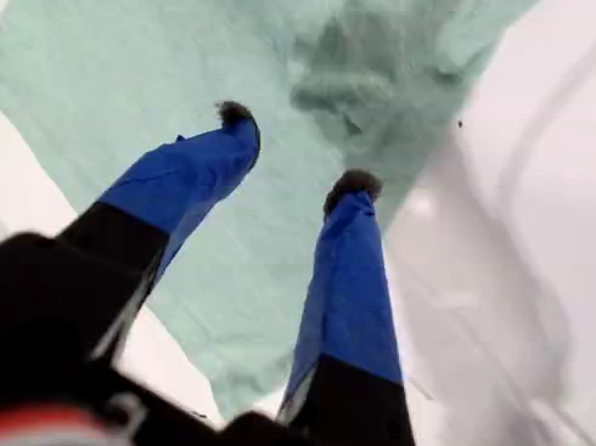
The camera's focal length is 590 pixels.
1. What's the distance to pixel column 447, row 442 from the camera position in millimetres? Just the number.
301
2. Checking: how far is pixel column 439, row 109 from my camera right now in millimetres? Just the number.
239
3. distance camera pixel column 266, row 384
Measure in millimetres. Just the number.
349
4. What's the distance from my viewpoint to pixel column 545, row 180 in millimetres? Just the number.
232
5. What's the as-the-crow-flies distance from pixel column 215, row 362 to pixel column 545, row 180 in millimetres? Just the number.
223
6. Pixel column 529, row 329 is how far from the camera in millimetres? Just the number.
260
7. In this image, is pixel column 215, row 362 over 600 millimeters away from the camera?
nope
8. How far away from the viewer does pixel column 470, row 416 sit in millimetres? Just the number.
290
